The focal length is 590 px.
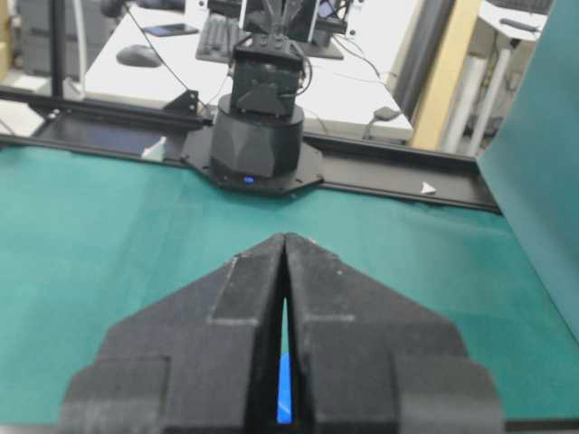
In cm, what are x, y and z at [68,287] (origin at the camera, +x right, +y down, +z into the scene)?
(-20.6, 5.9, 55.6)

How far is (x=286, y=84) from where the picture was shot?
0.696m

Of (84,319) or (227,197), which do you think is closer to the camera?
(84,319)

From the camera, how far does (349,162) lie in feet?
2.969

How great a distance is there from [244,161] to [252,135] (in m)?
0.040

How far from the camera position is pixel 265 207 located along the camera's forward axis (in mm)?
736

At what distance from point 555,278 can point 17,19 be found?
111.86 inches

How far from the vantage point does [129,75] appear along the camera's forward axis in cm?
113.3

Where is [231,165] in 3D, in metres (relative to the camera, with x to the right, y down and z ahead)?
(-0.070, -0.077, 0.763)

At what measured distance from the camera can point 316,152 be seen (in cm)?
87.3

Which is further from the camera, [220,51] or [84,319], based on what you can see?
[220,51]

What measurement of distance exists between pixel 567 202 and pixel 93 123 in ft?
2.181

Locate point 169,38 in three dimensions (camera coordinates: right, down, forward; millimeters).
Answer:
(-272, -439, 1382)

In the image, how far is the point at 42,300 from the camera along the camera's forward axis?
535 mm

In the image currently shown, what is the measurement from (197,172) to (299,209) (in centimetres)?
14.6

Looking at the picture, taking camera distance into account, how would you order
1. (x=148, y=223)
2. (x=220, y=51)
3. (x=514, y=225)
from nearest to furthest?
1. (x=148, y=223)
2. (x=514, y=225)
3. (x=220, y=51)

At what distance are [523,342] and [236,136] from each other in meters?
0.404

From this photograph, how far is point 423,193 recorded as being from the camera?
833 mm

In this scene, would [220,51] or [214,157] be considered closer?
[214,157]

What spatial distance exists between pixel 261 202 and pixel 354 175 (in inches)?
7.17

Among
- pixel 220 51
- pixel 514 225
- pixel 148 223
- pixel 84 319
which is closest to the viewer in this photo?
pixel 84 319

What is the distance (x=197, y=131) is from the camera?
883 millimetres

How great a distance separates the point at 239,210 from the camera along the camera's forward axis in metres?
0.722
